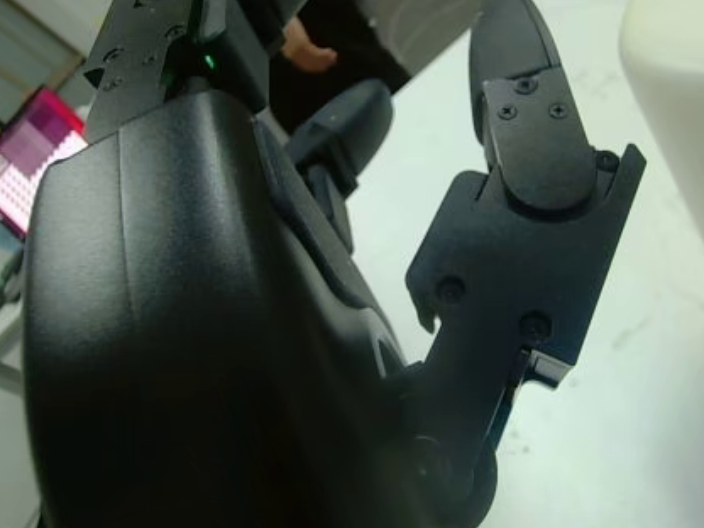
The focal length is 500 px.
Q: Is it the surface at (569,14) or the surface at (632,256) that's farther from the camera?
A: The more distant is the surface at (569,14).
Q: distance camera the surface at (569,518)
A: Around 21.0 centimeters.
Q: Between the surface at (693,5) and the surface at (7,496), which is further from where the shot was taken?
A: The surface at (7,496), I'd say.
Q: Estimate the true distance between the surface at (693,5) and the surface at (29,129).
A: Approximately 151.3 centimeters.
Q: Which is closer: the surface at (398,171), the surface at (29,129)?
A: It's the surface at (398,171).
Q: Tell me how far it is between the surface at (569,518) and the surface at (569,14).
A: It comes to 37.4 centimeters.
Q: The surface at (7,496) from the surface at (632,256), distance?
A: ~235.5 centimeters
